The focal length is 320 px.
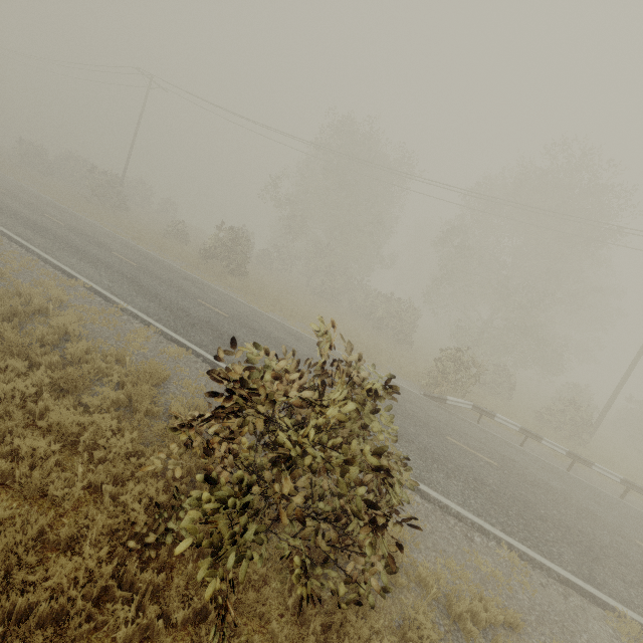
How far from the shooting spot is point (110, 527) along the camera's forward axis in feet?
14.0

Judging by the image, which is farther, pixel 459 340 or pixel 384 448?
pixel 459 340

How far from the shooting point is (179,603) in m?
3.69

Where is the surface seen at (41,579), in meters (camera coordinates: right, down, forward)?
(-3.11, 2.87, 3.58)

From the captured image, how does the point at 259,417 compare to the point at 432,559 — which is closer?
the point at 259,417

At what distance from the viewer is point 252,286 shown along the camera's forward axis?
69.7ft

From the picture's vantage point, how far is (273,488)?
354cm

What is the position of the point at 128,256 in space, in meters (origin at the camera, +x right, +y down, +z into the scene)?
(-10.06, -3.37, 16.72)

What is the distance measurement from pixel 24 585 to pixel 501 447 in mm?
13868

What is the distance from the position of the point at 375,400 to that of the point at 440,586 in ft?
13.4

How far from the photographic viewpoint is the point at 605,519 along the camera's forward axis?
1015 cm

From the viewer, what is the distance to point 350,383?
4.29 meters

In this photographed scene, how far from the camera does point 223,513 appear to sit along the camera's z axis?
332cm

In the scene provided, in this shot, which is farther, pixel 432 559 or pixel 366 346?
pixel 366 346

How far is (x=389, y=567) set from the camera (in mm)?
3967

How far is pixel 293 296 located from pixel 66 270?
1514 cm

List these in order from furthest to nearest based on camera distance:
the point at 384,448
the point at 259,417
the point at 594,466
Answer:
the point at 594,466 > the point at 259,417 > the point at 384,448

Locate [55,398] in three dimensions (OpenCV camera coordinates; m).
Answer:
(-5.27, 1.52, 6.38)

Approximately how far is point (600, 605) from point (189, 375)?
10.8 metres

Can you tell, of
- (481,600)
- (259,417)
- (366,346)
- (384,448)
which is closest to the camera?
(384,448)

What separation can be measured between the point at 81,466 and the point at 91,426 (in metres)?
0.76

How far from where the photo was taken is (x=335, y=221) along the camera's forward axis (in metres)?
28.4
